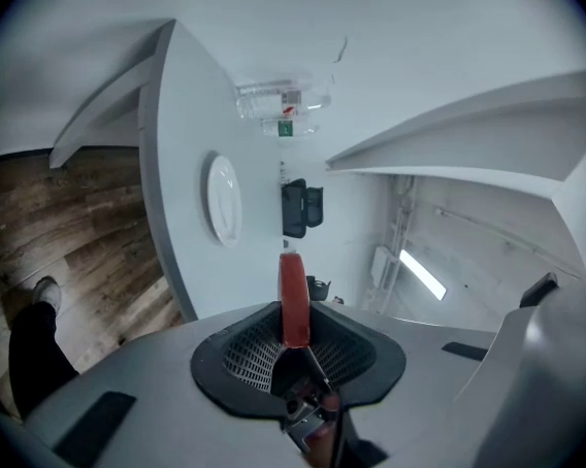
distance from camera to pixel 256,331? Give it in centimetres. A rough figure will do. About 8 cm.
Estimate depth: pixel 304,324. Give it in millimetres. Around 97 mm.
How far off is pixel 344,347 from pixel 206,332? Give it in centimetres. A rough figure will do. Estimated: 7 cm.
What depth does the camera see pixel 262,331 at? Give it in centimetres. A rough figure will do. Estimated at 8 cm.
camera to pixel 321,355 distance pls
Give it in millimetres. The camera is 89 mm from pixel 321,355.
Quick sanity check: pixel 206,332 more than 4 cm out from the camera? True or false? True.
